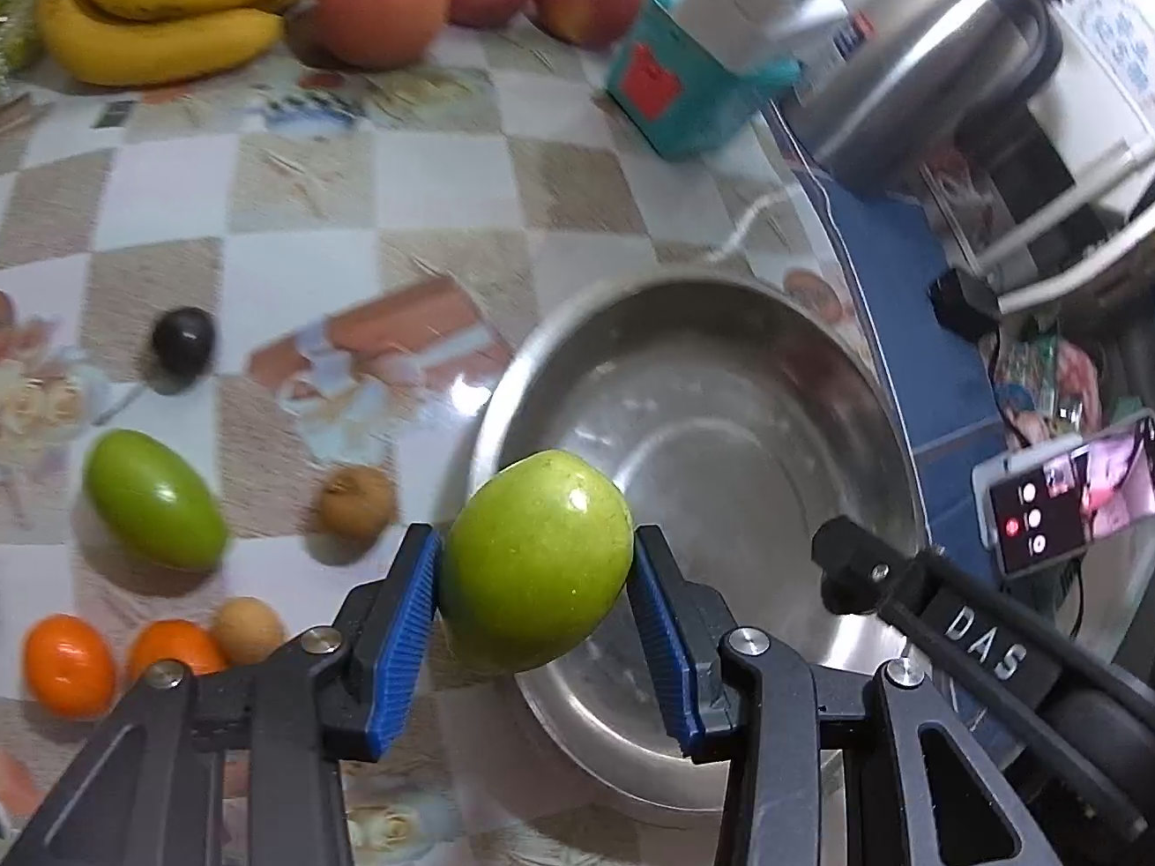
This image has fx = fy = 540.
Is the gripper opening of 60 millimetres too narrow to fit around the large green fruit @ (537, 551)? Reply YES or NO. NO
Holding the camera still, in which sideways direction must the white power strip be moved to be centred in the image? left
Moving the steel bowl @ (740, 410) so it sits at the large green fruit @ (537, 551): farther from the camera, or closer to the camera? closer
